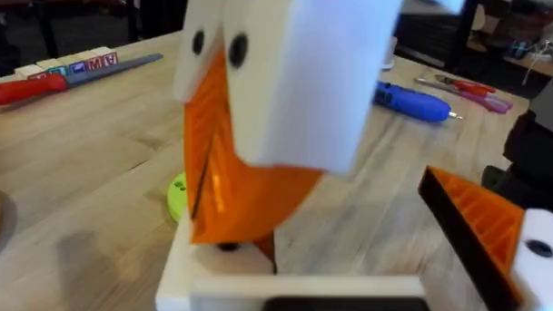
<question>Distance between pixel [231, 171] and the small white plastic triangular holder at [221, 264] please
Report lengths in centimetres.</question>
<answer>About 3.3 centimetres</answer>
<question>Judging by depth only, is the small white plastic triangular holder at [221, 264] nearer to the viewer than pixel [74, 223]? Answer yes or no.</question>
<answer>Yes</answer>
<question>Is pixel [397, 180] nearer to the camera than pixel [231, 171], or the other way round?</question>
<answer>Pixel [231, 171]</answer>
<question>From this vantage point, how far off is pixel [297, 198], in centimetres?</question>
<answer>About 11.3 centimetres</answer>
